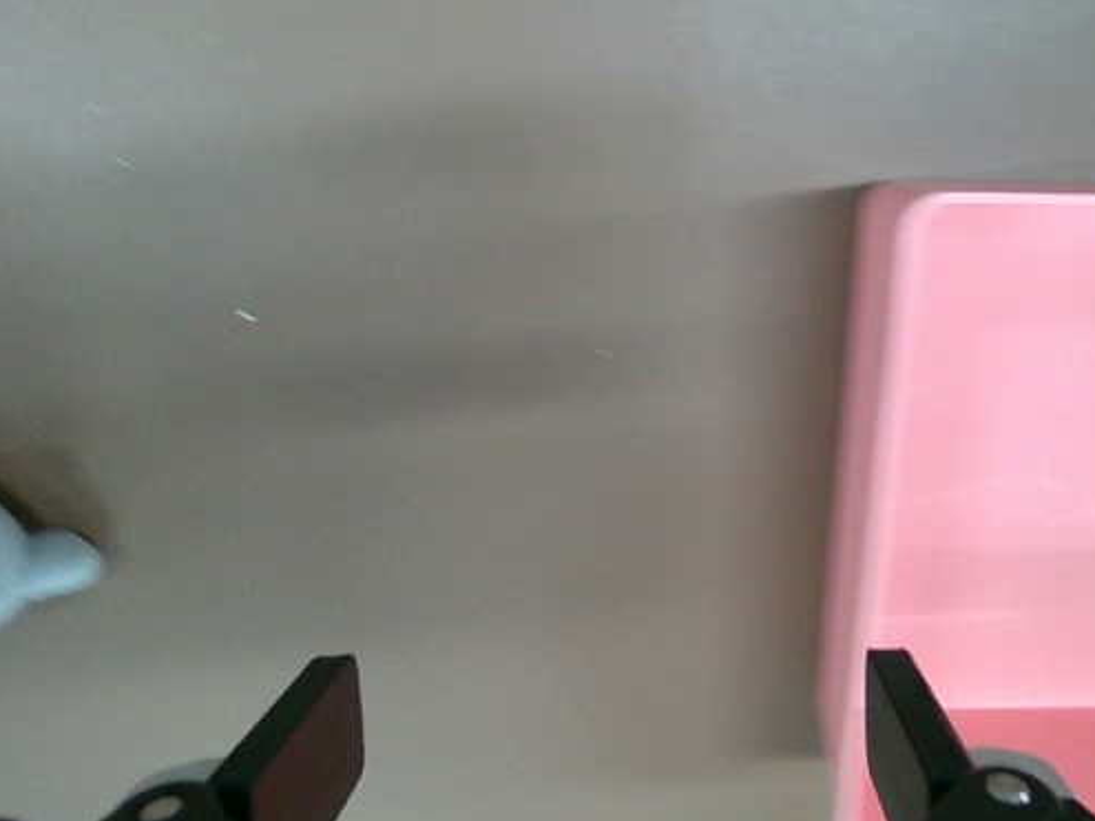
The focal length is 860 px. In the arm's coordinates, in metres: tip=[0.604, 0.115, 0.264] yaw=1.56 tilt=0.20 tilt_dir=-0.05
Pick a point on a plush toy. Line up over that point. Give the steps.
Plush toy: at (9, 569)
Where the gripper would land: (646, 307)
Gap right in the picture ≈ -0.323 m
Gap up in the picture ≈ -0.125 m
Picture right, in the arm's axes = (cos(yaw), sin(yaw)) = (cos(1.56), sin(1.56)) = (0.011, 1.000)
Picture up, in the arm's axes = (-sin(yaw), cos(yaw)) = (-1.000, 0.011)
Move = gap right × picture right + gap up × picture up = -0.323 × (0.011, 1.000) + (-0.125) × (-1.000, 0.011) = (0.121, -0.324) m
Goal = tip + move = (0.604, 0.115) + (0.121, -0.324) = (0.725, -0.209) m
Distance to move = √(0.121² + (-0.324)²) = 0.346 m
Lined up before moving (within 0.02 m)? 0.346 ≥ 0.02, so no
